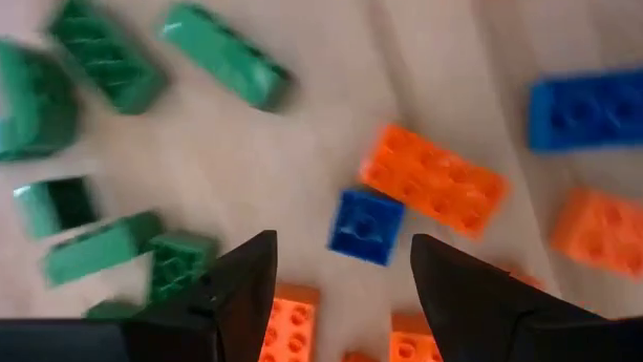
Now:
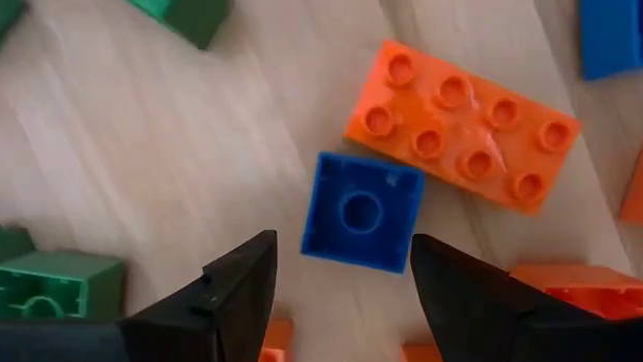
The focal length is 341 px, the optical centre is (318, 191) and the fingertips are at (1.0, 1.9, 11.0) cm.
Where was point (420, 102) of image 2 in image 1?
[406, 164]
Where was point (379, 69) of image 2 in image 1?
[382, 142]
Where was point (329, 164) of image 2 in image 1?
[347, 198]
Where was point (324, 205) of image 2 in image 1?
[343, 221]
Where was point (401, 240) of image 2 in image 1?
[389, 246]
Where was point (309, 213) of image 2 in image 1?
[332, 227]
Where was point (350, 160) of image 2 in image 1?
[360, 196]
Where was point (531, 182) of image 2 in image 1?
[474, 217]
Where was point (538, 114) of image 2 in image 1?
[481, 177]
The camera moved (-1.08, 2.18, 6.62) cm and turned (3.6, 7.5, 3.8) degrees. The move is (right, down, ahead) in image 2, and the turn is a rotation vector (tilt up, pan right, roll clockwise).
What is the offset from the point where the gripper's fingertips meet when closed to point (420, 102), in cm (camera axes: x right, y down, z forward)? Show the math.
In image 1: (406, 164)
Lens distortion: small
Without the rotation = (406, 164) rotated by (-3.6, -7.5, -3.8) degrees = (358, 182)
Disparity in y = 182 - 102 = 80 px
Pixels from centre = 182 - 191 = -9 px
Depth = (focal length · move down - pixels from centre · move ahead) / disparity = (341 · 2.18 - (-9) · 6.62) / 80 = (743.38 - (-59.58)) / 80 = 802.96 / 80 = 10.0 cm
Right of the camera = (x - centre x) · depth / focal length = (420 - 318) · 10.0 / 341 = 3.0 cm
Down from the camera = (y - centre y) · depth / focal length = (102 - 191) · 10.0 / 341 = -2.6 cm
Offset = (right, down, depth) - fingertips = (3.0, -2.6, 10.0) - (1.0, 1.9, 11.0) = (2.0, -4.5, -1.0) cm
If I closed now, would that point be between the fingertips? no
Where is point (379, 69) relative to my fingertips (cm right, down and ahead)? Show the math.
In image 1: (382, 142)
Lens distortion: small
Without the rotation = (382, 142) rotated by (-3.6, -7.5, -3.8) degrees = (334, 162)
Disparity in y = 162 - 69 = 93 px
Pixels from centre = 162 - 191 = -29 px
Depth = (focal length · move down - pixels from centre · move ahead) / disparity = (341 · 2.18 - (-29) · 6.62) / 93 = (743.38 - (-191.98)) / 93 = 935.36 / 93 = 10.1 cm
Right of the camera = (x - centre x) · depth / focal length = (379 - 318) · 10.1 / 341 = 1.8 cm
Down from the camera = (y - centre y) · depth / focal length = (69 - 191) · 10.1 / 341 = -3.6 cm
Offset = (right, down, depth) - fingertips = (1.8, -3.6, 10.1) - (1.0, 1.9, 11.0) = (0.8, -5.5, -0.9) cm
If I closed now, would that point be between the fingertips? no
